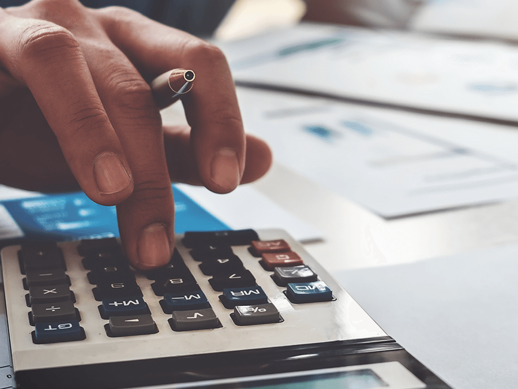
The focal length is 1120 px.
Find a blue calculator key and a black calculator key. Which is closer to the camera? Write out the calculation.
Blue calculator key: pixel (57, 332), depth: about 33.2 cm
Black calculator key: pixel (220, 238), depth: about 40.4 cm
Depths: 33.2 < 40.4
Answer: blue calculator key
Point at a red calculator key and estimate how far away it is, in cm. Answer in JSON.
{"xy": [280, 260], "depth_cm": 38.3}
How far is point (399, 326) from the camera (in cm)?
36.8
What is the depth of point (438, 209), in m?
0.470
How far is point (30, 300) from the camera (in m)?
0.352
